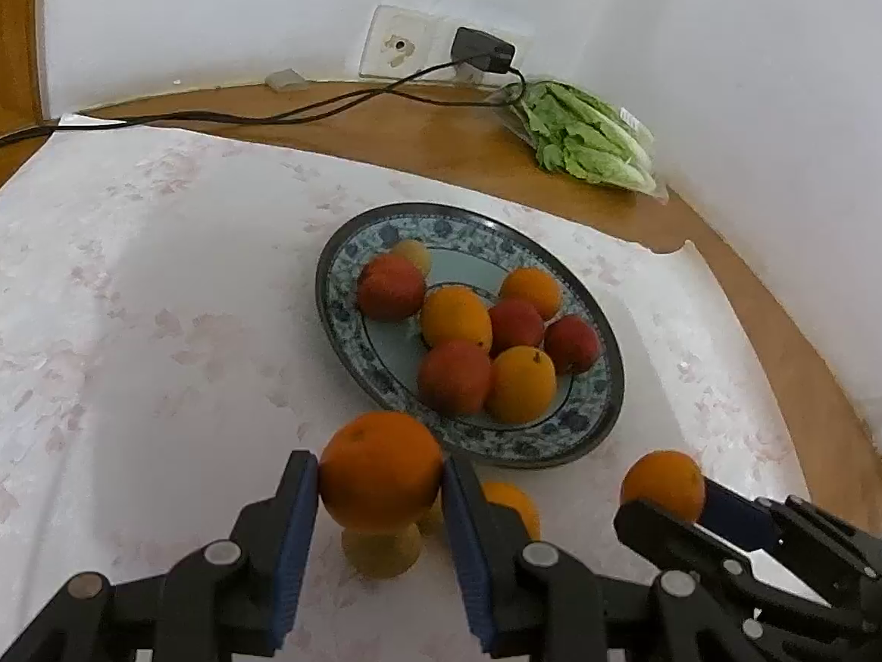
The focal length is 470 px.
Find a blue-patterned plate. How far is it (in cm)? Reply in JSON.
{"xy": [472, 246], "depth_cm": 28.6}
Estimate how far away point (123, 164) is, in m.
0.265
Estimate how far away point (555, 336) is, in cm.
22.8
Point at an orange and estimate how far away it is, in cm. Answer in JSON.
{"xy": [380, 469], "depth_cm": 11.5}
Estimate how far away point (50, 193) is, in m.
0.231
